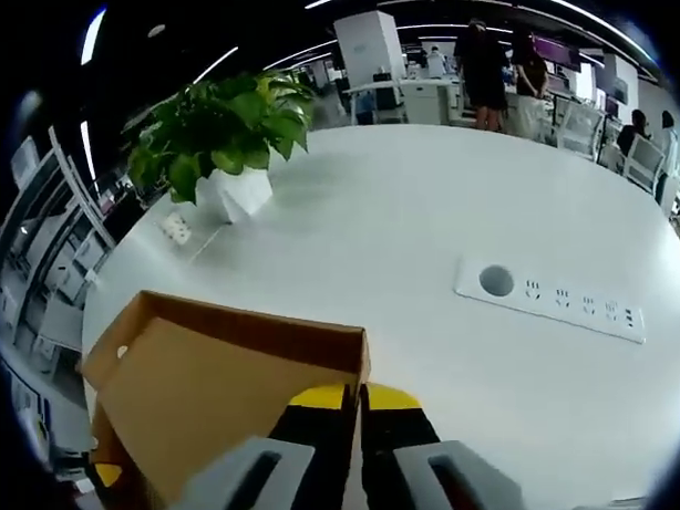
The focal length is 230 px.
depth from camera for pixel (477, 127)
187.5 cm
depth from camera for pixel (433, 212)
31.6 cm
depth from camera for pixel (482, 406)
13.4 cm
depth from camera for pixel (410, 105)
233.6 cm
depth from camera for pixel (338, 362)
14.4 cm
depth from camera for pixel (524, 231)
24.7 cm
